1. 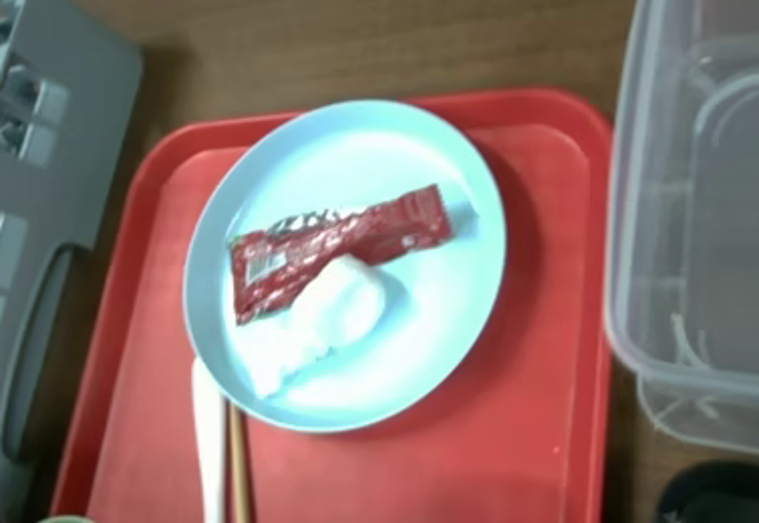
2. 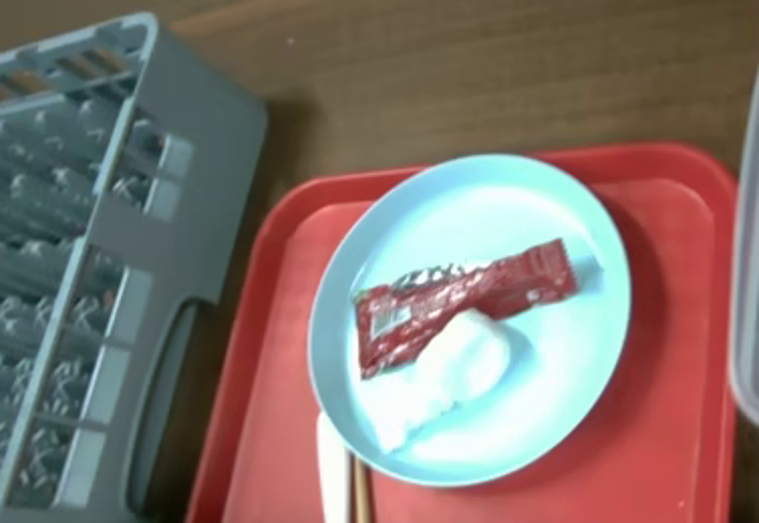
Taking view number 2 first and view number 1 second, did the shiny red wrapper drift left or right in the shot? left
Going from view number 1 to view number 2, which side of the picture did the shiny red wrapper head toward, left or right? right
